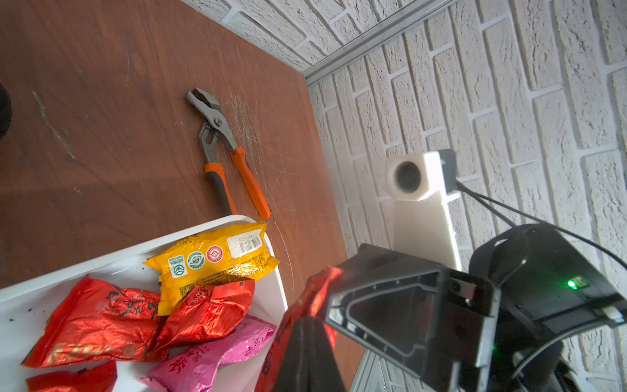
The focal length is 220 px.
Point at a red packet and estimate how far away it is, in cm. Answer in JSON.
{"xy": [214, 308], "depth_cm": 19.7}
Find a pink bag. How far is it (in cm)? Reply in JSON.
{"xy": [186, 373], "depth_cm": 18.1}
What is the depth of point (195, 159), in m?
0.281
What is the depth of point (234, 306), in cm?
20.3
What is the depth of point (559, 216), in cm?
41.3
